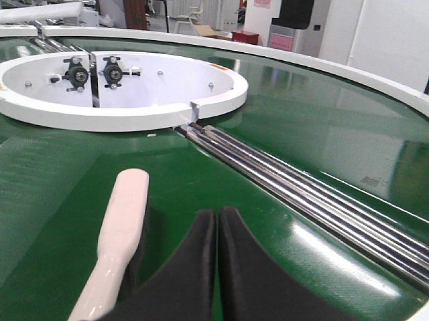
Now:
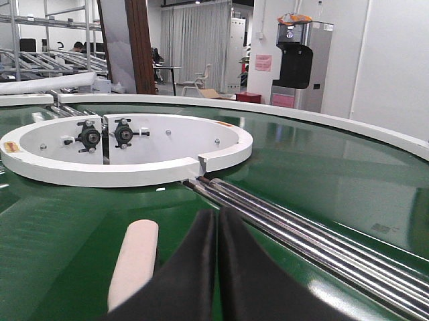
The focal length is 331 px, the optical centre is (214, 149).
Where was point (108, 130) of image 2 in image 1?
[96, 68]
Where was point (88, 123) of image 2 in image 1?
[74, 60]
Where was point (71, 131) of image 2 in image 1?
[57, 68]
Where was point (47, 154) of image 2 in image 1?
[32, 92]
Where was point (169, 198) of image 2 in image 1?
[161, 144]
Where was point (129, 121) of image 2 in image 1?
[118, 59]
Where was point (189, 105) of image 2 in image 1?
[182, 44]
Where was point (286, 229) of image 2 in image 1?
[277, 180]
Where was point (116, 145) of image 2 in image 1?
[105, 84]
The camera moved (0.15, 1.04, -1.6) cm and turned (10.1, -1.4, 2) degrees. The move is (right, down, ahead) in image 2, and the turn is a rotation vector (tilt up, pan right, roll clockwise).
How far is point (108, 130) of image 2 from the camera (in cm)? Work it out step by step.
Same point in image 1: (96, 68)
Lens distortion: small
With the camera's turn undone = (96, 68) rotated by (-10.1, 1.4, -2) degrees = (106, 132)
Disparity in x = 106 - 108 = -2 px, too small to triangulate
Estimated depth ~ 111.1 cm
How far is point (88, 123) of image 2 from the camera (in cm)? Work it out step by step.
Same point in image 1: (74, 60)
Lens distortion: small
With the camera's turn undone = (74, 60) rotated by (-10.1, 1.4, -2) degrees = (85, 125)
Disparity in x = 85 - 88 = -3 px, too small to triangulate
Estimated depth ~ 105.4 cm
